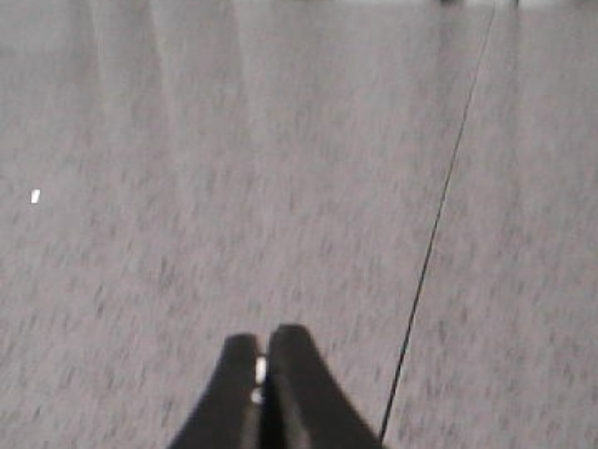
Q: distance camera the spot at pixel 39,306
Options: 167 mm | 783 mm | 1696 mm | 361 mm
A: 361 mm
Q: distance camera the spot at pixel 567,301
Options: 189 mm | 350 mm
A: 350 mm
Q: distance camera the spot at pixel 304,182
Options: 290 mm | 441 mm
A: 441 mm
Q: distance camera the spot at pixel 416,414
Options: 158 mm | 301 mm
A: 301 mm
